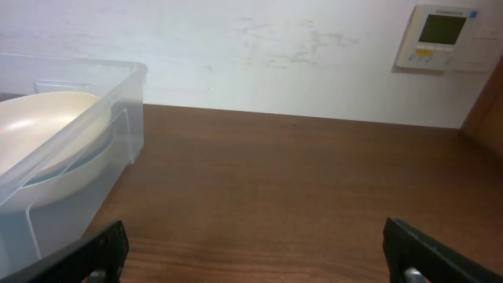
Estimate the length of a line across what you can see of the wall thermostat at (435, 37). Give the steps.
Actual size ≈ 14.0 cm
Edges: (405, 35), (471, 40)
Size in pixels = sqrt((471 - 405)^2 + (40 - 35)^2) = 66 px
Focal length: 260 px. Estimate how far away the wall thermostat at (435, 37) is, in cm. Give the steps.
Distance = focal length * actual size / size in pixels = 260 * 14.0 / 66 = 55.2 cm
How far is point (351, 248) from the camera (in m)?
0.297
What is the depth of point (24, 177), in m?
0.171
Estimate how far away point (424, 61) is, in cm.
55.3
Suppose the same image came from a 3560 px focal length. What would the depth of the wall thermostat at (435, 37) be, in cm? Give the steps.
Distance = focal length * actual size / size in pixels = 3560 * 14.0 / 66 = 755.2 cm
